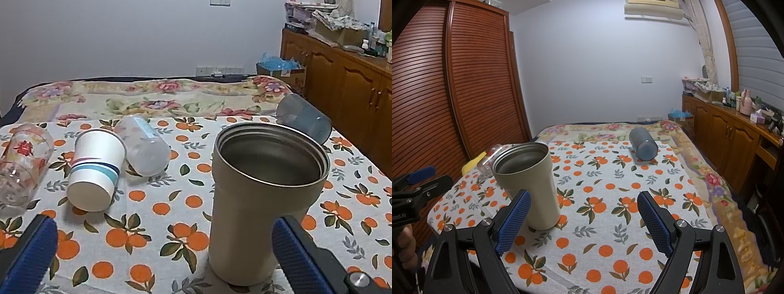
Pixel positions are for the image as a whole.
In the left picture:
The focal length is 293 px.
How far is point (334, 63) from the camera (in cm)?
166.9
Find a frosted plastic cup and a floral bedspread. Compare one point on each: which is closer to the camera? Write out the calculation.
Frosted plastic cup: pixel (145, 144), depth ≈ 37.3 cm
Floral bedspread: pixel (150, 103), depth ≈ 129.4 cm
Comparison: 37.3 < 129.4
Answer: frosted plastic cup
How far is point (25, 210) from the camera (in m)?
0.319
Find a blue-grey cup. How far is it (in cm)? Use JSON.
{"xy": [303, 117], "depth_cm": 46.3}
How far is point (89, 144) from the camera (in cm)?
34.2
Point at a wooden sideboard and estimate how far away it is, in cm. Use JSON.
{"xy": [382, 103], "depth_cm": 128.2}
